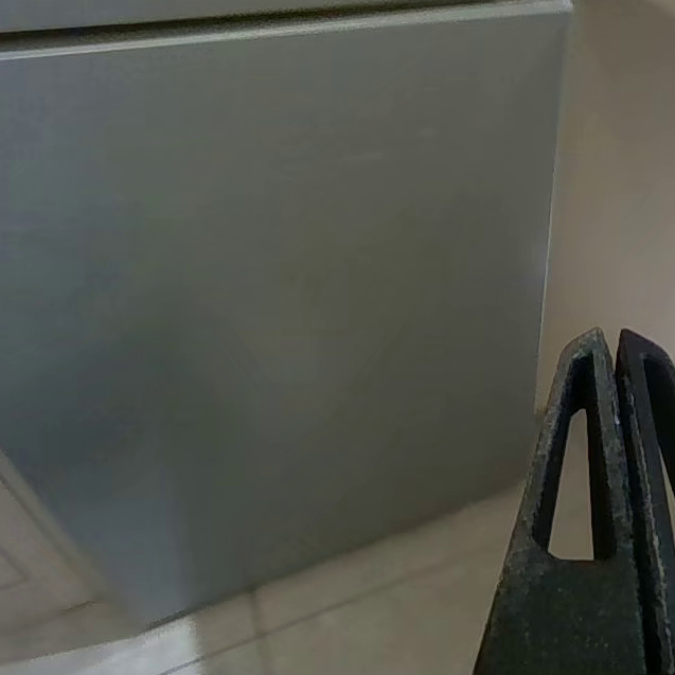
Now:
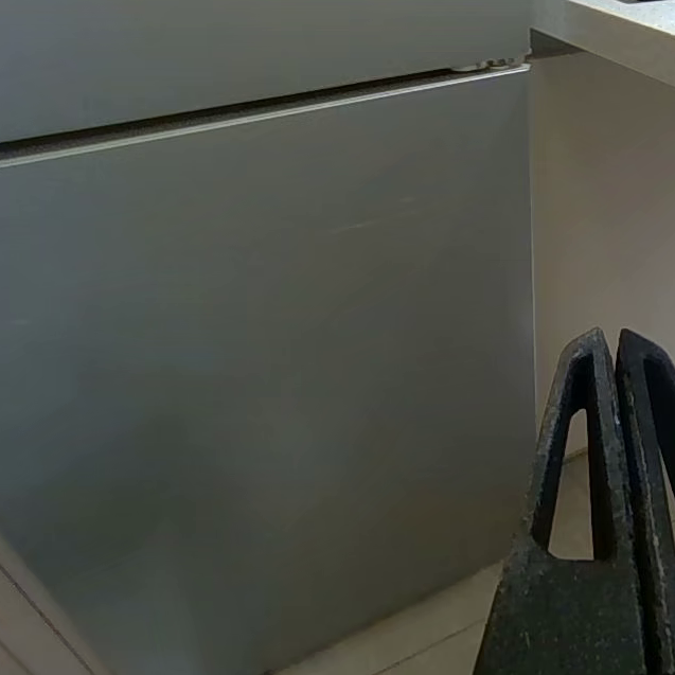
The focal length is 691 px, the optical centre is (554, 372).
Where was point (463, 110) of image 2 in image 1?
[497, 42]
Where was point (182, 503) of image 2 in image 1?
[177, 420]
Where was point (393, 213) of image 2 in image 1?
[413, 145]
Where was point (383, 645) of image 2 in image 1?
[365, 570]
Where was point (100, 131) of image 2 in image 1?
[109, 30]
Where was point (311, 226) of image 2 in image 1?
[326, 151]
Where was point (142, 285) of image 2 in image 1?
[147, 198]
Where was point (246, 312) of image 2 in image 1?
[253, 235]
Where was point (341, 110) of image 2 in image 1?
[368, 30]
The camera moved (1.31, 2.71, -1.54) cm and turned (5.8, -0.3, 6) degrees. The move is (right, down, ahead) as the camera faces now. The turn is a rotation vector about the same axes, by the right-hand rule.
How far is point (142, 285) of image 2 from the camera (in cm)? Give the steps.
Match in image 1: (147, 198)
Lens distortion: small
Without the rotation = (147, 198) rotated by (-5.8, 0.3, -6) degrees = (147, 313)
Disparity in y = 313 - 285 = 28 px
Pixels from centre = 313 - 372 = -59 px
Depth = (focal length · move down - pixels from centre · move ahead) / disparity = (691 · 2.71 - (-59) · (-1.54)) / 28 = (1872.61 - 90.86) / 28 = 1781.75 / 28 = 63.6 cm
